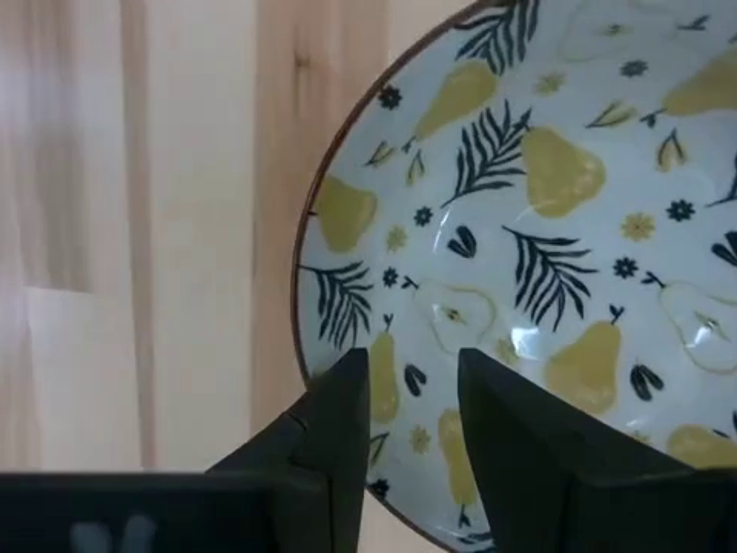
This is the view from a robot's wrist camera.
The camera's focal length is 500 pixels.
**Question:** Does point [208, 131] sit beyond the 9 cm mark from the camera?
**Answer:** yes

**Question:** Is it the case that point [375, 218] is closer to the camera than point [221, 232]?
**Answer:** yes

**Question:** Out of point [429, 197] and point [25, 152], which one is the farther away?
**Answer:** Point [25, 152], by depth.

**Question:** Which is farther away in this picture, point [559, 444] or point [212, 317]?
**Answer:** Point [212, 317].

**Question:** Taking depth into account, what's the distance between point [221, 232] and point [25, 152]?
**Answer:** About 7.4 cm, straight-line.

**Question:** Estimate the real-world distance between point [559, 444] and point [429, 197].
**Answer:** 8.0 cm or so.

